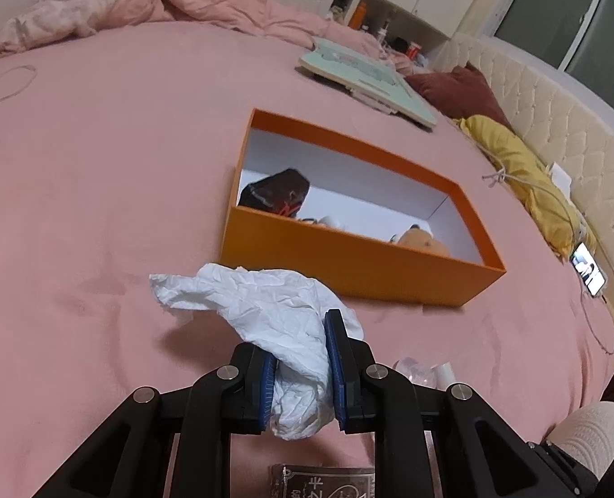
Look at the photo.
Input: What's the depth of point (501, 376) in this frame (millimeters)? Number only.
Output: 210
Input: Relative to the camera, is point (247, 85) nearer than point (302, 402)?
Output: No.
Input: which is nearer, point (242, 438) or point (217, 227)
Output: point (242, 438)
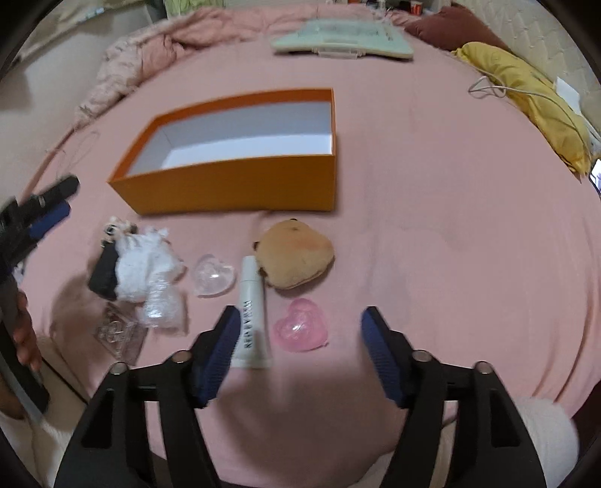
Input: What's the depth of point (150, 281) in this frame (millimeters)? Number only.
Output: 169
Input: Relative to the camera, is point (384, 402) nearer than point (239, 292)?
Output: Yes.
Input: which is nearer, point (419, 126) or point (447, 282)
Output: point (447, 282)
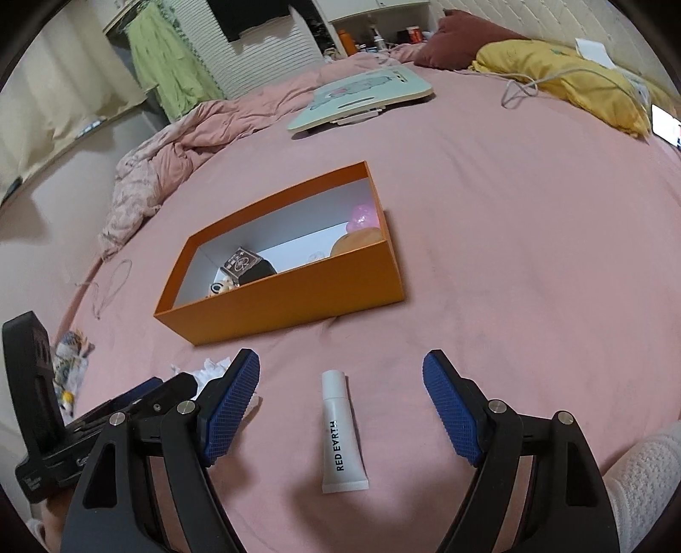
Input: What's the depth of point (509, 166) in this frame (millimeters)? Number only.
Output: 244
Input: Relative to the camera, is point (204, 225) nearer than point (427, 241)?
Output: No.
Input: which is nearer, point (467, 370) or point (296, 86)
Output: point (467, 370)
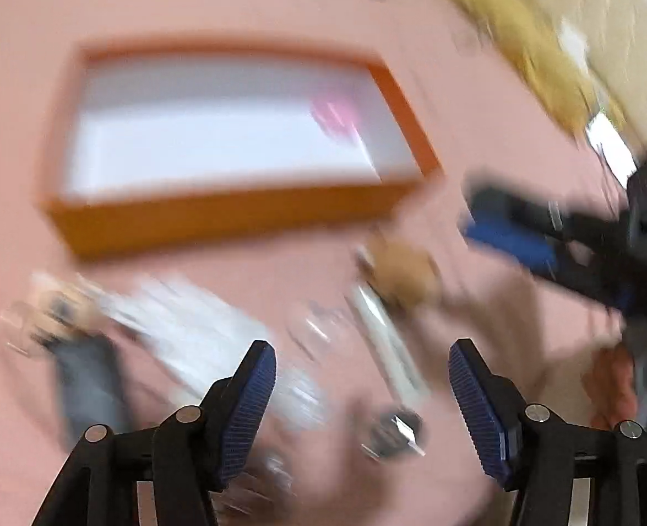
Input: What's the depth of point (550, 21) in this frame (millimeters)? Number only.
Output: 664
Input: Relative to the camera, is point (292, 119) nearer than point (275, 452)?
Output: No.
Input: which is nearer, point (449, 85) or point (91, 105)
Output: point (91, 105)
